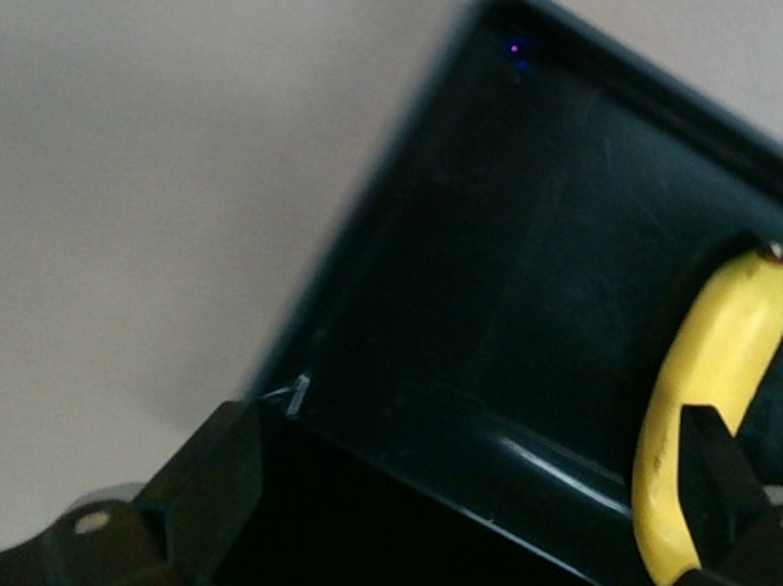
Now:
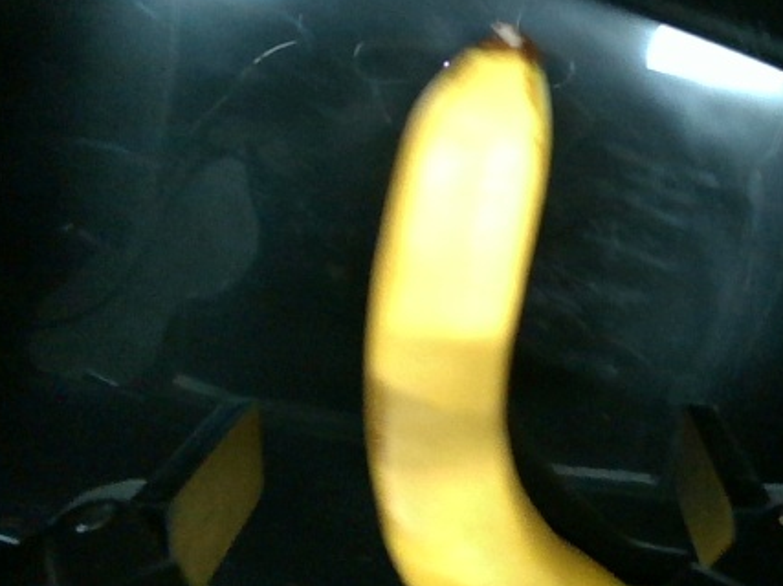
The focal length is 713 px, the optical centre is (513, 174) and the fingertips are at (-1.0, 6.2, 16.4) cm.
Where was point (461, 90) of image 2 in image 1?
[750, 280]
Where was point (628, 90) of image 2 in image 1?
out of view
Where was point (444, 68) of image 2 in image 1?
[737, 261]
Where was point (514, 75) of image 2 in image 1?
[781, 278]
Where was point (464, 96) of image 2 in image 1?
[753, 285]
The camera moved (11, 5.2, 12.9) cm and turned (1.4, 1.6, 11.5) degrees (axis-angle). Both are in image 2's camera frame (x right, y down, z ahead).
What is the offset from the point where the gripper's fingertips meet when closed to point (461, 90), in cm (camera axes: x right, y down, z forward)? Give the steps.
In image 1: (750, 280)
Lens distortion: small
With the camera's turn undone = (750, 280) rotated by (-1.4, -1.6, -11.5) degrees = (747, 250)
Parallax in x = 747 - 461 = 286 px
Pixels from centre = 747 - 513 = 234 px
Depth = (focal length * move right - pixels from centre * move ahead) / parallax = (713 * 11 - 234 * 12.9) / 286 = (7843 - 3018.6) / 286 = 4824.4 / 286 = 16.9 cm
Right of the camera = (x - centre x) * depth / focal length = (461 - 513) * 16.9 / 713 = -1.2 cm
Down from the camera = (y - centre y) * depth / focal length = (90 - 174) * 16.9 / 713 = -2.0 cm
Offset = (right, down, depth) - fingertips = (-1.2, -2.0, 16.9) - (-1.0, 6.2, 16.4) = (-0.2, -8.2, 0.5) cm
Would the fingertips close on that exact spot? no
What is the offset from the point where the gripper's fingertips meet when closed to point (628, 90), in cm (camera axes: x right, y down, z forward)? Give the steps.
In image 1: out of view, so can't triangulate
Estimated depth: about 19.7 cm
Right of the camera = (x - centre x) * depth / focal length = (628 - 513) * 19.7 / 713 = 3.2 cm
Down from the camera = (y - centre y) * depth / focal length = (90 - 174) * 19.7 / 713 = -2.3 cm
Offset = (right, down, depth) - fingertips = (3.2, -2.3, 19.7) - (-1.0, 6.2, 16.4) = (4.2, -8.5, 3.3) cm
Would the fingertips close on that exact spot? no
